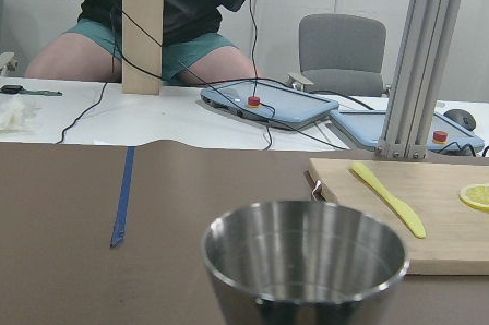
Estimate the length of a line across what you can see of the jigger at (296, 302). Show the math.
Real size: about 3.7 cm
Opposite edges: (218, 302), (388, 302)
Size in the image = 388 - 218 = 170 px
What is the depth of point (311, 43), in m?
2.293
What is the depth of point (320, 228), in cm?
14.5
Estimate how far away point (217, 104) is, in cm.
123.4
